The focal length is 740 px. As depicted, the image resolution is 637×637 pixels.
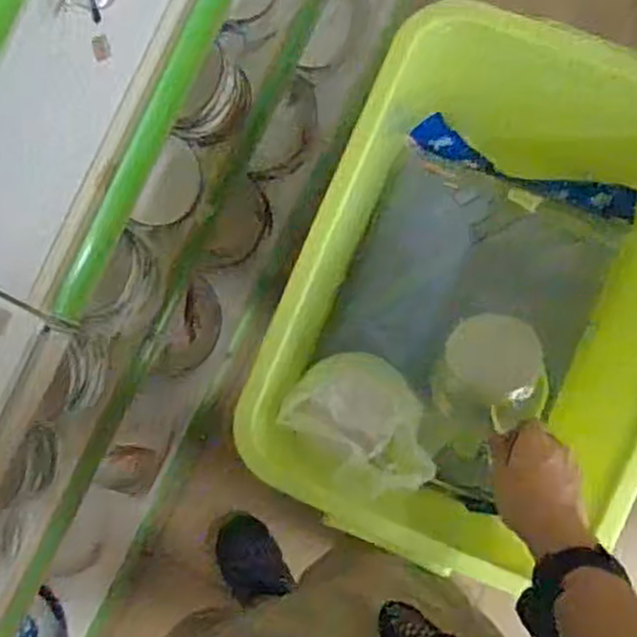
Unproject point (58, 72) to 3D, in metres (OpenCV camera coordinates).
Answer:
(-0.247, -0.231, 0.703)

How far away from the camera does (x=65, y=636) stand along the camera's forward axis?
128.7cm

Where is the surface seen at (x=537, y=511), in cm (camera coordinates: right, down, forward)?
(18.8, 16.8, 64.6)

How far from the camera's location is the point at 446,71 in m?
0.937

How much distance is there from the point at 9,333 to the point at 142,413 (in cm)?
58.6

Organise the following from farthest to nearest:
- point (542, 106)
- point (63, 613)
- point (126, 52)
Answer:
1. point (63, 613)
2. point (542, 106)
3. point (126, 52)

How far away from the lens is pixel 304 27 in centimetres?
102.2

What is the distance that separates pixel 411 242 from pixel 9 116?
481 mm

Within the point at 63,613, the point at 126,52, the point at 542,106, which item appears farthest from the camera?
the point at 63,613

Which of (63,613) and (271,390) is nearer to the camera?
(271,390)

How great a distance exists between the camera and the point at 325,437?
0.747 metres

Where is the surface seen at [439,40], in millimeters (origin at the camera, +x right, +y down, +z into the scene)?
(143, -331, 919)

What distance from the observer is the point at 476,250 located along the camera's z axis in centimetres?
93.9

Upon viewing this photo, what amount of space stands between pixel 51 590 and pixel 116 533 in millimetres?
140

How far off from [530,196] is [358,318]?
0.258 metres

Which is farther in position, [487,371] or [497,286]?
[497,286]

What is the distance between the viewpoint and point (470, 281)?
0.941 m

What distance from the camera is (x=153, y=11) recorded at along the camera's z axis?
28.75 inches

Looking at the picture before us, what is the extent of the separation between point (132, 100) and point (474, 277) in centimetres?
46.8

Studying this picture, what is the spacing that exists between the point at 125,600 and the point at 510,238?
0.981m

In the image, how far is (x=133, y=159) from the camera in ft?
2.308

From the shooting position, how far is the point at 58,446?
2.903ft

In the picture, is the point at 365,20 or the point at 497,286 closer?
the point at 497,286
